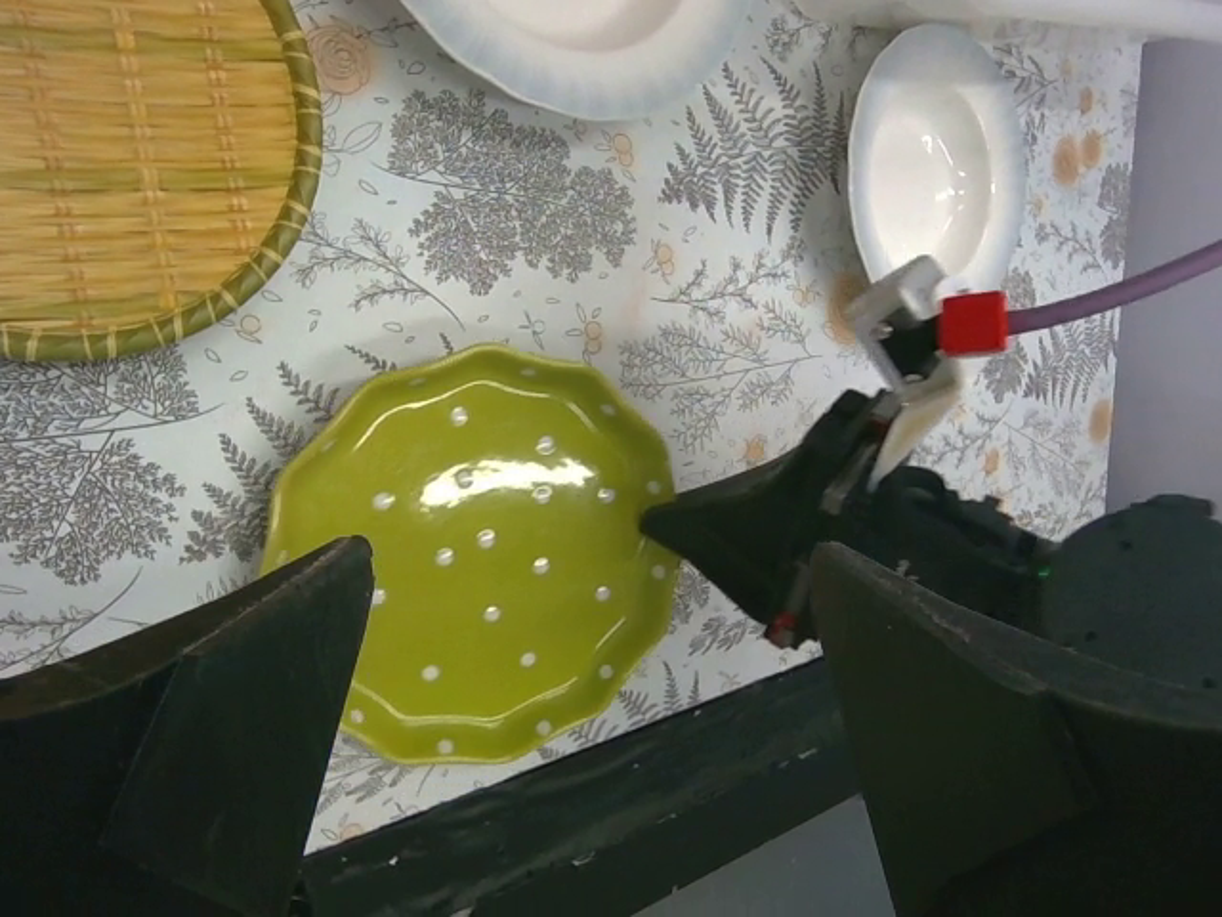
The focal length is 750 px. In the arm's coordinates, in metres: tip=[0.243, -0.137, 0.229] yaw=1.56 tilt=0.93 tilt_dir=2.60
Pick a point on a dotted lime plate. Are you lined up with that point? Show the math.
Dotted lime plate: pixel (499, 476)
Spot straight below the gripper: (330, 463)
Offset right in the picture: about 0.073 m
Offset up in the picture: about -0.010 m
Picture right, in the arm's axes = (cos(yaw), sin(yaw)) = (cos(1.56), sin(1.56)) = (0.011, 1.000)
Picture up, in the arm's axes = (-sin(yaw), cos(yaw)) = (-1.000, 0.011)
Move = offset right * picture right + offset up * picture up = 0.073 * (0.011, 1.000) + (-0.010) * (-1.000, 0.011) = (0.011, 0.073) m
New position = tip + move = (0.243, -0.137) + (0.011, 0.073) = (0.254, -0.064) m
Length of the move = sqrt(0.011^2 + 0.073^2) = 0.074 m
Lined up (within 0.02 m)? 0.074 >= 0.02, so no
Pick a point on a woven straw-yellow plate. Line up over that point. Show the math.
Woven straw-yellow plate: pixel (163, 119)
Spot straight below the gripper: (330, 463)
Offset right in the picture: about -0.054 m
Offset up in the picture: about 0.128 m
Picture right, in the arm's axes = (cos(yaw), sin(yaw)) = (cos(1.56), sin(1.56)) = (0.011, 1.000)
Picture up, in the arm's axes = (-sin(yaw), cos(yaw)) = (-1.000, 0.011)
Move = offset right * picture right + offset up * picture up = -0.054 * (0.011, 1.000) + 0.128 * (-1.000, 0.011) = (-0.129, -0.053) m
New position = tip + move = (0.243, -0.137) + (-0.129, -0.053) = (0.114, -0.190) m
Length of the move = sqrt((-0.129)^2 + (-0.053)^2) = 0.139 m
Lined up before moving (within 0.02 m)? 0.139 >= 0.02, so no
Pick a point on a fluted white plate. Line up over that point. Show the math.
Fluted white plate: pixel (583, 58)
Spot straight below the gripper: (330, 463)
Offset right in the picture: about 0.106 m
Offset up in the picture: about 0.174 m
Picture right, in the arm's axes = (cos(yaw), sin(yaw)) = (cos(1.56), sin(1.56)) = (0.011, 1.000)
Picture up, in the arm's axes = (-sin(yaw), cos(yaw)) = (-1.000, 0.011)
Move = offset right * picture right + offset up * picture up = 0.106 * (0.011, 1.000) + 0.174 * (-1.000, 0.011) = (-0.173, 0.108) m
New position = tip + move = (0.243, -0.137) + (-0.173, 0.108) = (0.070, -0.029) m
Length of the move = sqrt((-0.173)^2 + 0.108^2) = 0.204 m
Lined up before moving (within 0.02 m)? 0.204 >= 0.02, so no
